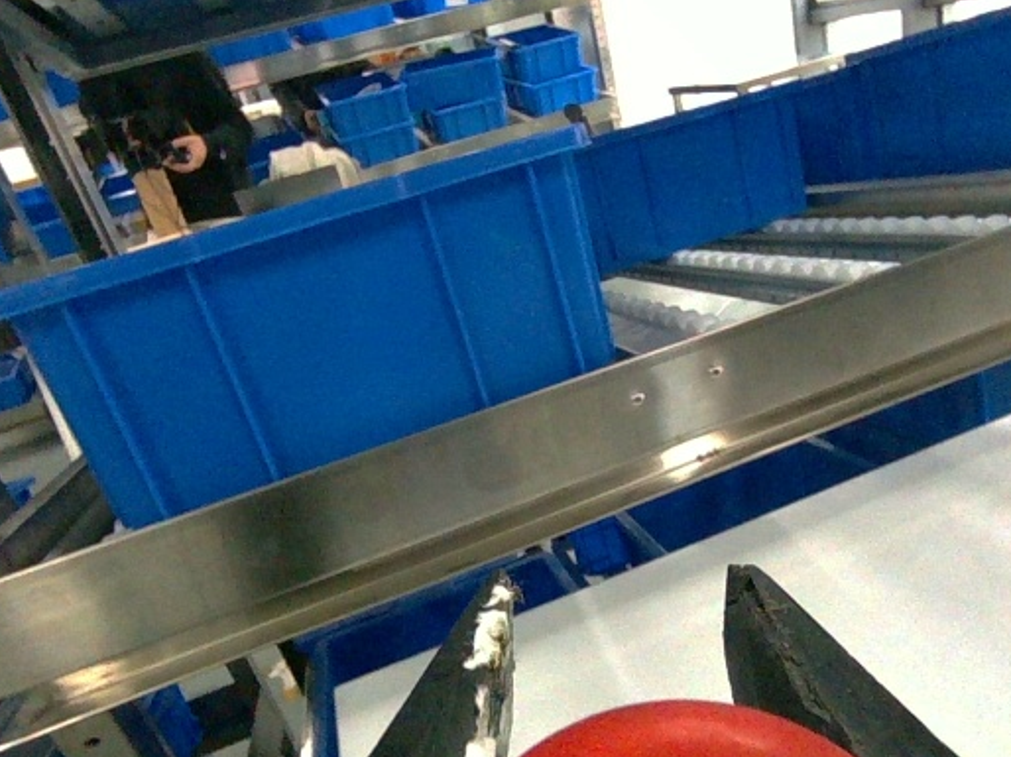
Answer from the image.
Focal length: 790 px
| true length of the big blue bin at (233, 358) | 0.31 m |
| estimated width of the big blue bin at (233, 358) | 0.15 m |
